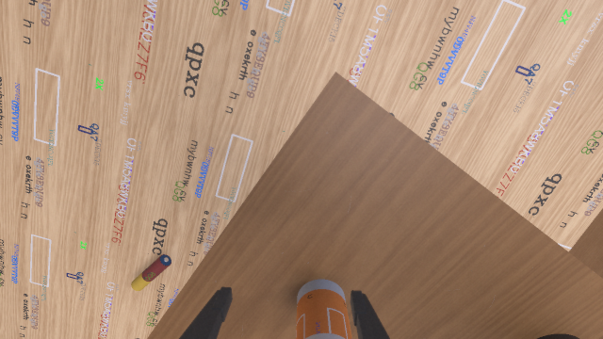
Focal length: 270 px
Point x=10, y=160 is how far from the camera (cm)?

26.4 centimeters

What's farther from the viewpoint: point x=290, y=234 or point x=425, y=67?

point x=290, y=234

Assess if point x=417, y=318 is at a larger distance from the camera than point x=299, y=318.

yes

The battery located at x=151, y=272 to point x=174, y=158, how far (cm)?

12.8 centimeters

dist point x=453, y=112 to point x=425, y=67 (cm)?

4.9 centimeters

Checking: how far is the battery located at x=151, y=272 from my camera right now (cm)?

28.6 centimeters

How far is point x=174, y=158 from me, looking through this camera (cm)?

26.1 centimeters

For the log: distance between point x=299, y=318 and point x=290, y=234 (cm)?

8.3 centimeters

